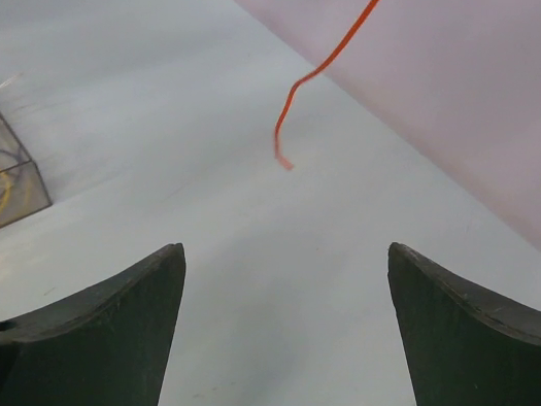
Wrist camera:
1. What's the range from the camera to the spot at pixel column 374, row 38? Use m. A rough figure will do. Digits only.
0.54
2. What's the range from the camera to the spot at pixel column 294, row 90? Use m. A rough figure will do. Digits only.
0.59
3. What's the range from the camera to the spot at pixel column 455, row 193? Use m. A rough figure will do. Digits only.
0.52
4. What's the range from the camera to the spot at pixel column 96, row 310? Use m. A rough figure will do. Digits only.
0.09
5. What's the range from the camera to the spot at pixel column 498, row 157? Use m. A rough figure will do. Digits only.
0.49
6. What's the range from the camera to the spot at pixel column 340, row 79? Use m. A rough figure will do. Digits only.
0.62
